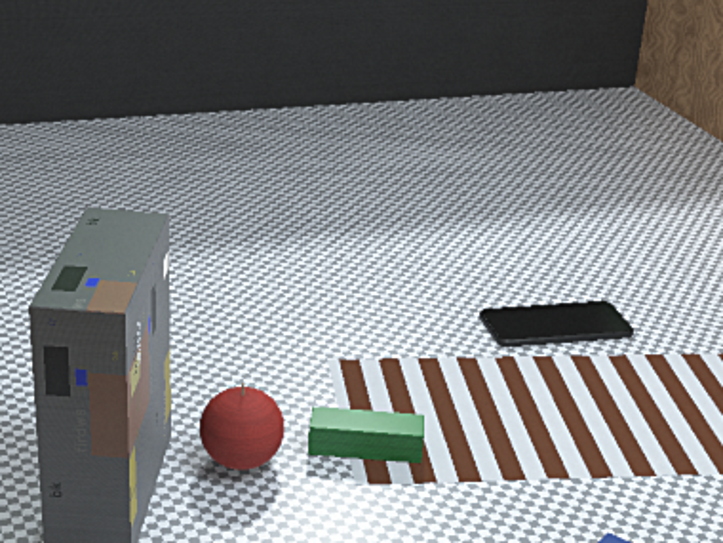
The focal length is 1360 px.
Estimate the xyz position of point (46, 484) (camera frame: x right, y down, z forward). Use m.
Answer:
(-0.224, 0.151, 0.964)

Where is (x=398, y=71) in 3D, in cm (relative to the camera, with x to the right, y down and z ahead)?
(5.3, -28.4, 194.3)

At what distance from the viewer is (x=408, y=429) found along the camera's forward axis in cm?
112.1

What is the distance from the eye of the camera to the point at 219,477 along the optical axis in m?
1.092

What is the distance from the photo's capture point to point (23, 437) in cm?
112.9

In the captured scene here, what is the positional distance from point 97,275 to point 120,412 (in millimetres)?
97

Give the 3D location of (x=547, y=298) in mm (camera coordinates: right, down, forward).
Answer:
(194, 28, 1419)

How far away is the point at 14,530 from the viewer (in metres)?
1.015

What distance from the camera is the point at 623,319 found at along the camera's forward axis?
1.368 m

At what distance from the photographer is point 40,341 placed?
0.914 metres

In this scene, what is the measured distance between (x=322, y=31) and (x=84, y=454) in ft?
3.418

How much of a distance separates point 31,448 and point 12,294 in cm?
28.2

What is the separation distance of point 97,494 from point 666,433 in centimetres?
51.0

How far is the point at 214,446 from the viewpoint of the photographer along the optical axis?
1077 mm

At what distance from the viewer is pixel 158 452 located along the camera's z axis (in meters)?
1.081

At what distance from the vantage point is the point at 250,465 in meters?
1.084
